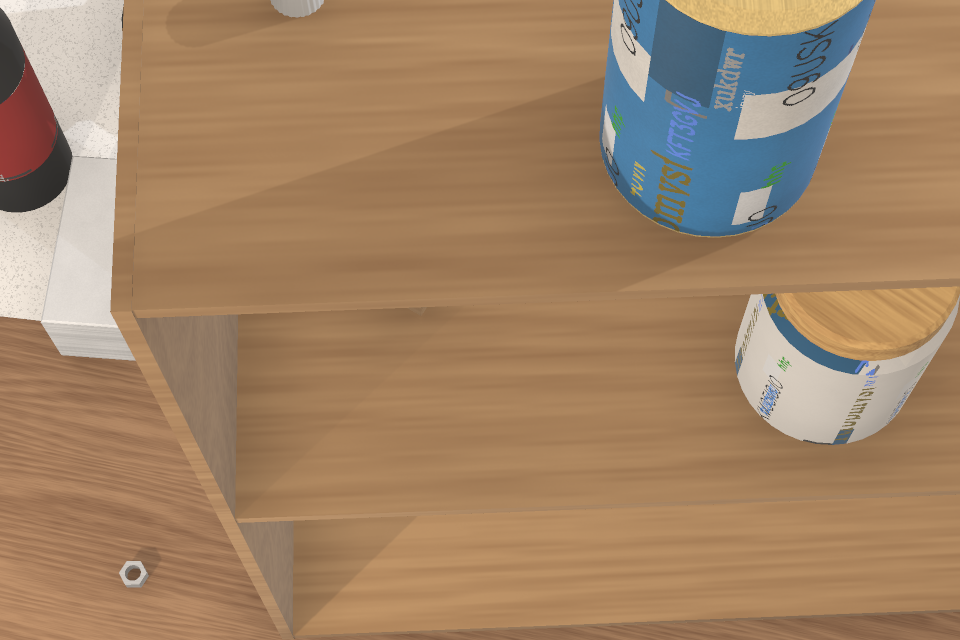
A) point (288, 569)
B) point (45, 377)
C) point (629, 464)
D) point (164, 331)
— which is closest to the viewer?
point (164, 331)

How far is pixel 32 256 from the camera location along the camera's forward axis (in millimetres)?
1026

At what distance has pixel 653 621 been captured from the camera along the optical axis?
0.936 meters

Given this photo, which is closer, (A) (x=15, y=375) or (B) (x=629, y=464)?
(B) (x=629, y=464)

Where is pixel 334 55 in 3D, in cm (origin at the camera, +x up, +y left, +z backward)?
(8.2, 4.5, -55.7)

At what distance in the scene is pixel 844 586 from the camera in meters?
0.942

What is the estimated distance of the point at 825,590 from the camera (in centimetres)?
94.2

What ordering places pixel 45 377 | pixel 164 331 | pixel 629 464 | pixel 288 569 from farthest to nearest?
pixel 45 377, pixel 288 569, pixel 629 464, pixel 164 331

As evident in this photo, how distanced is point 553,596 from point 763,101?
53.0 cm

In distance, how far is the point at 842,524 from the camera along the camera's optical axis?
0.955m

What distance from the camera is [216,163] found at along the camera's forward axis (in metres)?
0.543

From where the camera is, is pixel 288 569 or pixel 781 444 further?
pixel 288 569

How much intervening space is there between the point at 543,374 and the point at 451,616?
232mm

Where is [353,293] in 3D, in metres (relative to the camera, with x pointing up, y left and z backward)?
(0.008, 0.037, -0.526)

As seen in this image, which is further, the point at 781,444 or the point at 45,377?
the point at 45,377

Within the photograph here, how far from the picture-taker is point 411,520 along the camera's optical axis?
958 mm

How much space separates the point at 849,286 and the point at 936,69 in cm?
7.8

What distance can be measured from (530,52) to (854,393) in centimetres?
20.6

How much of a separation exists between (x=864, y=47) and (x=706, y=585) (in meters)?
0.448

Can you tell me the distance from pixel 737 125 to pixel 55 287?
1.907 ft

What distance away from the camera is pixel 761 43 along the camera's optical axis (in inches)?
16.76

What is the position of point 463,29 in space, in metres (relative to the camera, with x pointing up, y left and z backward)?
(0.091, 0.005, -0.560)

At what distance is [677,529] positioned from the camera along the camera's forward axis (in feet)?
3.133
